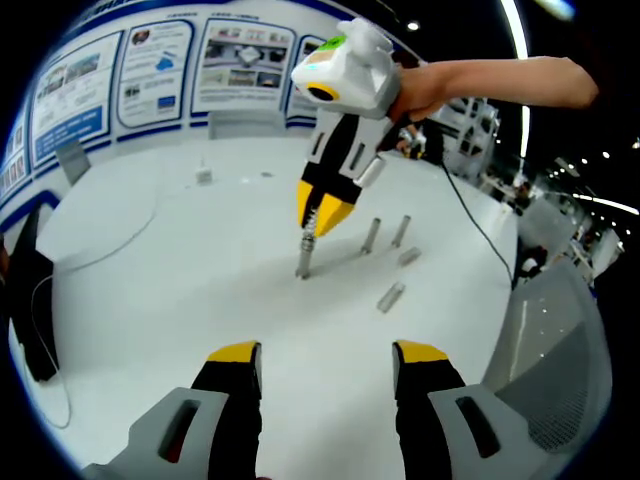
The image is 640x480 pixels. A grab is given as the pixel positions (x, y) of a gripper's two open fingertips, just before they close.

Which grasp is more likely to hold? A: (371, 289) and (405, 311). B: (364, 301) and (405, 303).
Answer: A

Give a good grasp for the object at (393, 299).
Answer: [[373, 284], [410, 308]]

